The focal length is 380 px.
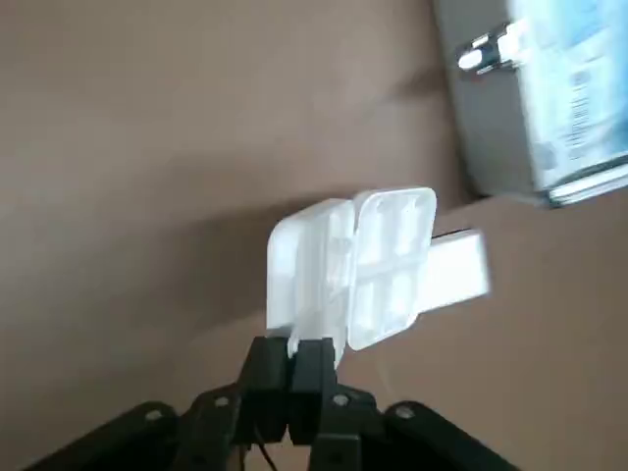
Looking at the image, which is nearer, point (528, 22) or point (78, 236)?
point (528, 22)

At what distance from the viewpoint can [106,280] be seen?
37.3 cm

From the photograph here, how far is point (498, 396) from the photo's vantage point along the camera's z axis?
461 millimetres

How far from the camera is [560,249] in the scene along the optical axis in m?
0.423

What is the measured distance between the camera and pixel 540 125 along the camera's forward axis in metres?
0.281

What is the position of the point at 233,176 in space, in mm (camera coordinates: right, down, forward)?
(-80, -61, 363)

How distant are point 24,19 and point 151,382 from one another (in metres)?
0.354

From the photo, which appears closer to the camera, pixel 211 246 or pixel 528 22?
pixel 528 22

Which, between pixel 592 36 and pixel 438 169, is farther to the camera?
pixel 438 169

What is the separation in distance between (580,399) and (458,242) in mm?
288

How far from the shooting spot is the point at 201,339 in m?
0.399

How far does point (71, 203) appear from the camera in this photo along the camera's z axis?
1.155 feet

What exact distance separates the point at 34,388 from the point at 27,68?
312mm

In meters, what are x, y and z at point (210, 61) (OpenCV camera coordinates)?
(-0.095, -0.159, 0.337)

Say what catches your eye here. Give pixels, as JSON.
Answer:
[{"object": "triangular bandage", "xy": [348, 271]}]

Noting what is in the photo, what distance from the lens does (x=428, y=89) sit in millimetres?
365

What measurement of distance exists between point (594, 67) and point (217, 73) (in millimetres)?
303

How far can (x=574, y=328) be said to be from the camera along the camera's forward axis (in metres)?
0.450
